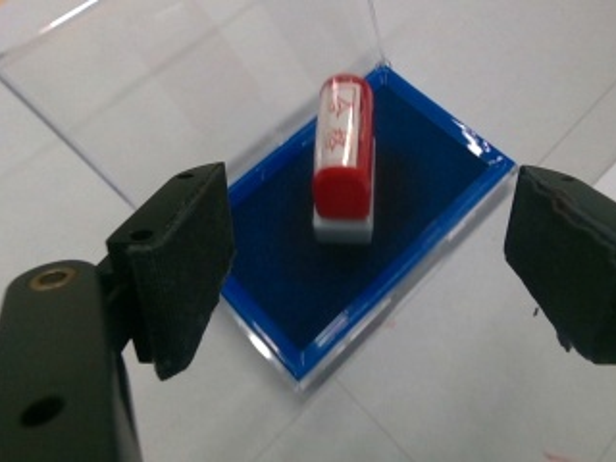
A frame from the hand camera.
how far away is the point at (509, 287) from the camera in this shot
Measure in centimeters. The camera is 17.5cm from the point at (509, 287).
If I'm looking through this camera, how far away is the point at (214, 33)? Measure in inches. Approximately 9.6in.
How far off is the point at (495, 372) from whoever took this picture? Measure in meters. Close to 0.163m.
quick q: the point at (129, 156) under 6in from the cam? Nope.
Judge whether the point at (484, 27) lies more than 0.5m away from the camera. Nope.
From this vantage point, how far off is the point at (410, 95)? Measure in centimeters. About 19.9cm from the camera.
